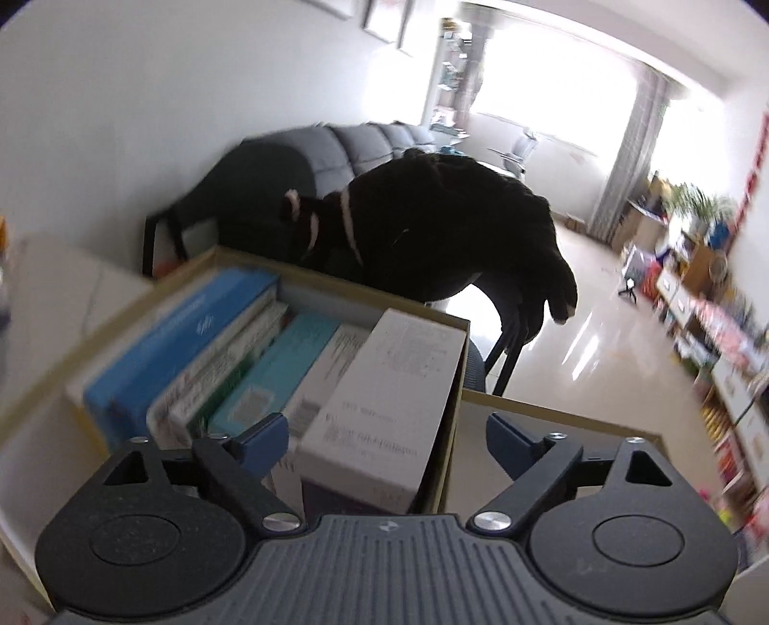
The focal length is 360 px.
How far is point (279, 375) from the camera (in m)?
0.236
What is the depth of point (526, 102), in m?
3.364
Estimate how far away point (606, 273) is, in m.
3.076
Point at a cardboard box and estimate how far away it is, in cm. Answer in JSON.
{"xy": [366, 448], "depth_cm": 16.4}
